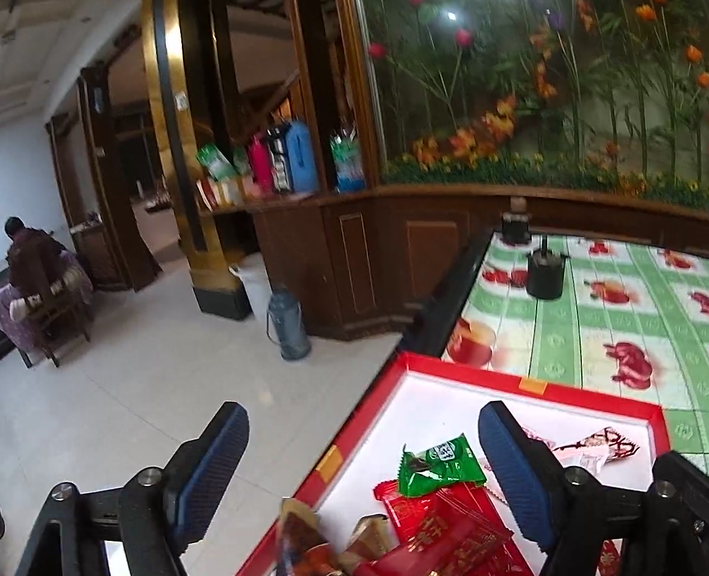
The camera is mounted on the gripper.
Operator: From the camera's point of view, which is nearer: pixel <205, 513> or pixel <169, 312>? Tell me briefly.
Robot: Pixel <205, 513>, it seems.
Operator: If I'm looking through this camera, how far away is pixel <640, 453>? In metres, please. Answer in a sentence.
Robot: Pixel <640, 453> sits about 0.19 meters away.
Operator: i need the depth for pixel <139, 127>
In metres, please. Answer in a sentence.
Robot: That's 3.97 meters.
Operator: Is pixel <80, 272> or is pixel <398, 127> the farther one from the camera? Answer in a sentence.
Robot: Pixel <80, 272> is farther.
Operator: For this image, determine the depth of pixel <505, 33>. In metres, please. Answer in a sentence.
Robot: Its depth is about 0.97 meters.
